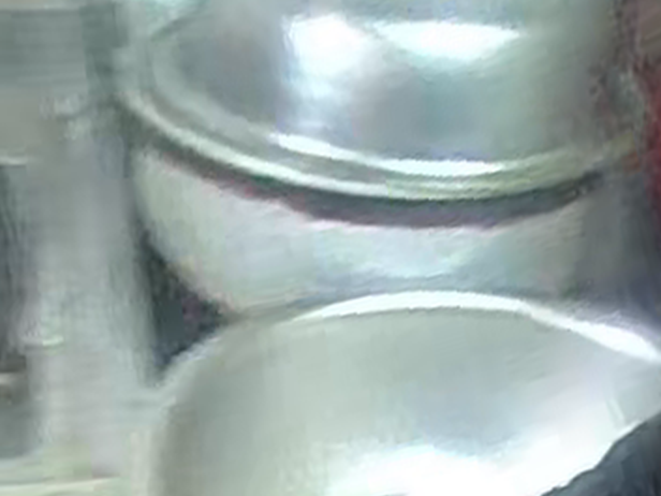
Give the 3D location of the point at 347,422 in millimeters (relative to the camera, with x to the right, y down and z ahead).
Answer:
(13, 128, 1103)

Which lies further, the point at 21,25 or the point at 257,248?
the point at 21,25

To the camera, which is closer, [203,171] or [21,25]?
[203,171]

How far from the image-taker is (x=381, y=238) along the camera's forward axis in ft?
3.489

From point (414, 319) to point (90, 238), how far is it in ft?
1.127

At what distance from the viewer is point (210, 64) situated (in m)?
1.140

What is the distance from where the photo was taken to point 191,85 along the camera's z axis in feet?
3.659

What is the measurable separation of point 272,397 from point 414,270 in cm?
13.7

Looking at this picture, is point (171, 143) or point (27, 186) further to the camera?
point (27, 186)

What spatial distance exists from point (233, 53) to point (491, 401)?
0.330 metres

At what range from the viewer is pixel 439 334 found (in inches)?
43.36

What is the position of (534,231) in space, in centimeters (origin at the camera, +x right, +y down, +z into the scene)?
(15.1, -1.2, 110.1)

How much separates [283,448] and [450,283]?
6.70 inches

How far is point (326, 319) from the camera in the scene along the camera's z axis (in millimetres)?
1068

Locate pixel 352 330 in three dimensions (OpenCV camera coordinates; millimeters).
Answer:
(16, 59, 1078)

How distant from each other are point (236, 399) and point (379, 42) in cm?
27.3

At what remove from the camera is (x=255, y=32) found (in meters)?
1.157

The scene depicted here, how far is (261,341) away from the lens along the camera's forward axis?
105.6cm

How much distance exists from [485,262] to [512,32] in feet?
0.572

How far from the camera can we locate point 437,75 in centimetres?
107.3

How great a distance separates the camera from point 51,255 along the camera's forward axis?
4.250ft
